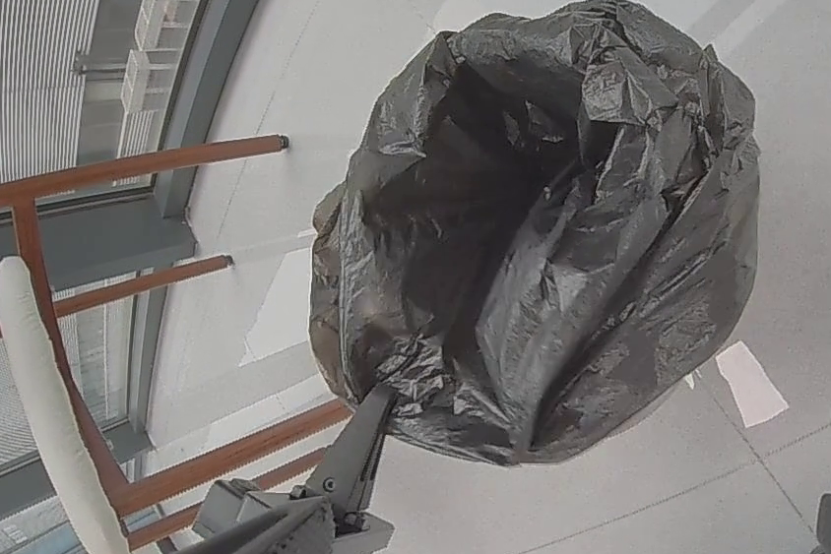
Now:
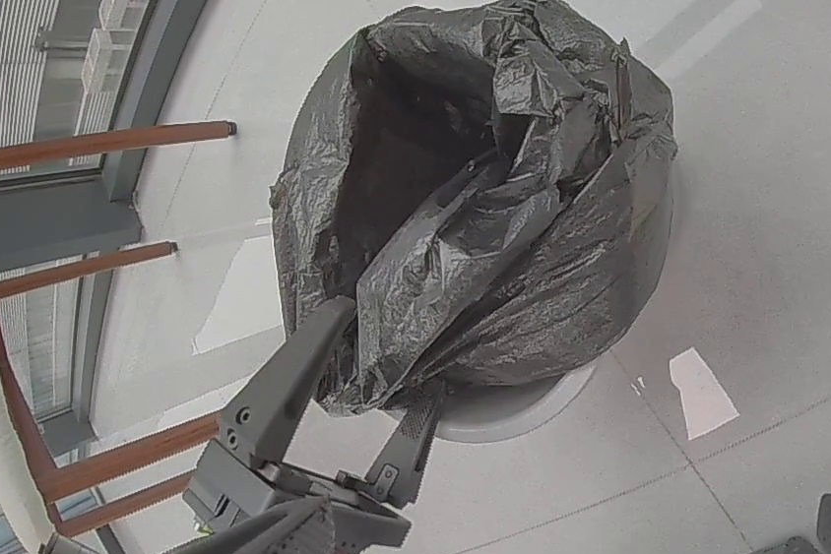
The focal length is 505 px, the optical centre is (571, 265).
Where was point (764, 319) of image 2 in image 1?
[829, 312]
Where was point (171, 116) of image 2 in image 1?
[221, 133]
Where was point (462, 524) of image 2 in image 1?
[525, 524]
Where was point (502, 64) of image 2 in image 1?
[592, 72]
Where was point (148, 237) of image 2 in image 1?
[202, 252]
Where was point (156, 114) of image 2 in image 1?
[205, 132]
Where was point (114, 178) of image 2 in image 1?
[166, 196]
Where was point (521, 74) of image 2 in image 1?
[611, 81]
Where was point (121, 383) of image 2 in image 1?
[177, 393]
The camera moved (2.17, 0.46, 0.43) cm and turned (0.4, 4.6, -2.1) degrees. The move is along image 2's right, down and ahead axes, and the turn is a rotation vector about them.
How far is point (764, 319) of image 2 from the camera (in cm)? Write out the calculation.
In image 1: (829, 312)
Lens distortion: too large to triangulate
Depth by eye ≈ 41.3 cm
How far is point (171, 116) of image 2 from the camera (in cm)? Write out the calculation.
In image 1: (221, 133)
Lens distortion: too large to triangulate
Depth by eye ≈ 75.6 cm
